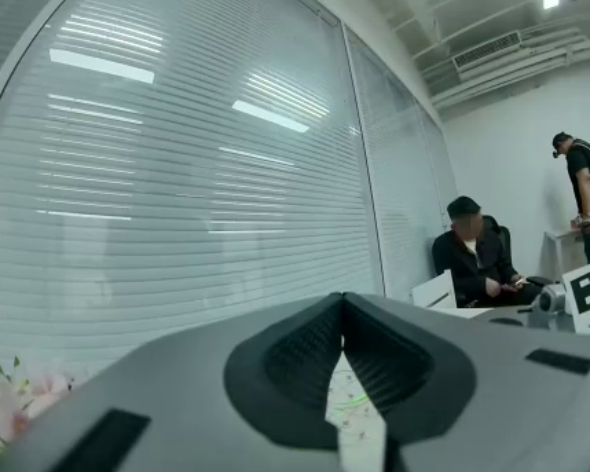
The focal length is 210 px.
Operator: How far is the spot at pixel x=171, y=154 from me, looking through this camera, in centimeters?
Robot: 38.3 centimeters
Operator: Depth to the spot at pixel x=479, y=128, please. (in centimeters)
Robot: 172.5 centimeters
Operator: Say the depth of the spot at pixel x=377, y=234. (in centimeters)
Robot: 79.2 centimeters
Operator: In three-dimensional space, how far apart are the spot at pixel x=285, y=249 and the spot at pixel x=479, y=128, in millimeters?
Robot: 2909 millimeters
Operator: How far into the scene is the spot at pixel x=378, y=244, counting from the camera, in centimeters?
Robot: 79.0 centimeters
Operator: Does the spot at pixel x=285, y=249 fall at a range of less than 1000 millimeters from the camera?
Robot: Yes
